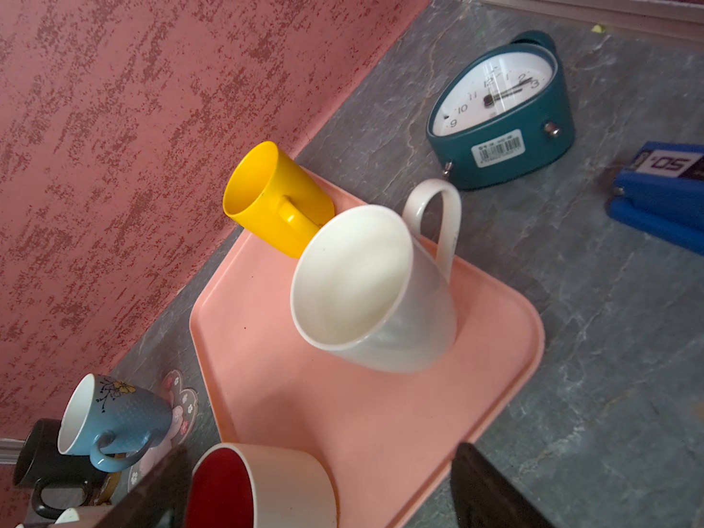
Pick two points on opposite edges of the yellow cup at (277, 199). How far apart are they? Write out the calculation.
Real size ≈ 7.7 cm
Edges: (251, 231), (303, 170)
Apparent size = √((303 − 251)² + (231 − 170)²) = 80 px
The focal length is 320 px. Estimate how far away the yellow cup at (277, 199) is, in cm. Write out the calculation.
Distance from the camera = focal length × real size / apparent size = 320 × 7.7 / 80 = 30.8 cm
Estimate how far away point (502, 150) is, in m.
0.223
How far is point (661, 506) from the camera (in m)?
0.145
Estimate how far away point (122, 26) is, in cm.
35.9
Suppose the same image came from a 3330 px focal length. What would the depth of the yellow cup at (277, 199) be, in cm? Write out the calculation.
Distance from the camera = focal length × real size / apparent size = 3330 × 7.7 / 80 = 320.5 cm
